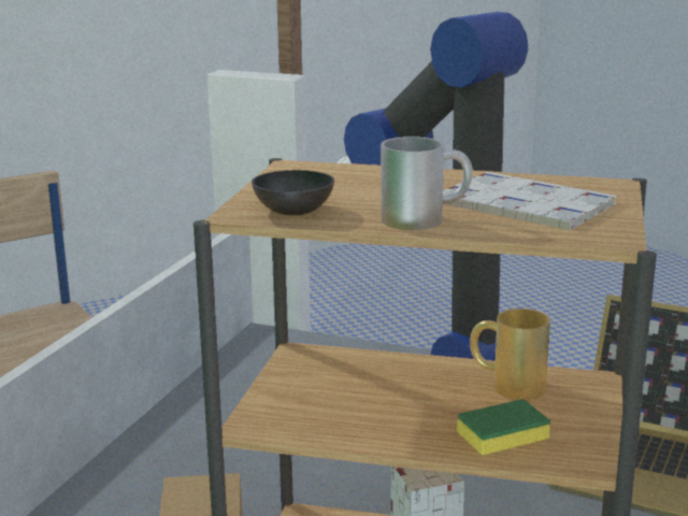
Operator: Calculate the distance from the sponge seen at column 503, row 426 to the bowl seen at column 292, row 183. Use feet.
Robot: 1.2
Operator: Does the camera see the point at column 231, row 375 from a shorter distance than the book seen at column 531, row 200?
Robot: no
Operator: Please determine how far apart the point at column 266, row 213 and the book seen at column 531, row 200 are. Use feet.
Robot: 1.0
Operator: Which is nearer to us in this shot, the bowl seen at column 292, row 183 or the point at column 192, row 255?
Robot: bowl seen at column 292, row 183
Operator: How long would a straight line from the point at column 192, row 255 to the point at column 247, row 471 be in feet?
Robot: 1.6
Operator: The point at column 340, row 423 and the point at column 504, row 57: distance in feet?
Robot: 2.0
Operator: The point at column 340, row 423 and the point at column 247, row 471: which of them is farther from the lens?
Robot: point at column 247, row 471
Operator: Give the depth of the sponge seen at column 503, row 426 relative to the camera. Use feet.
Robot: 3.9
